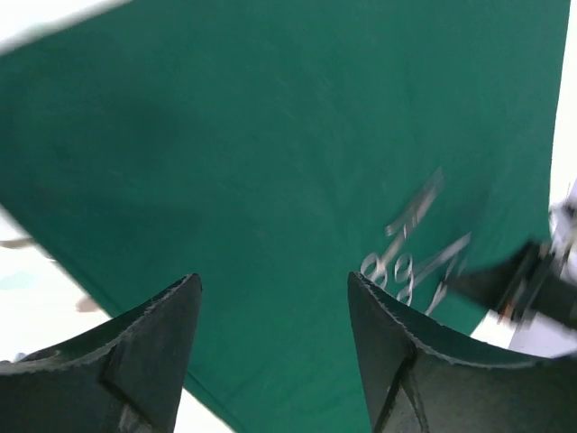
estimated depth of pixel <44, 138>: 174 millimetres.
pixel <528, 160> behind pixel <299, 357> (depth): 181 millimetres.
distance camera to pixel <517, 149>: 487 millimetres.
pixel <336, 317> depth: 354 millimetres.
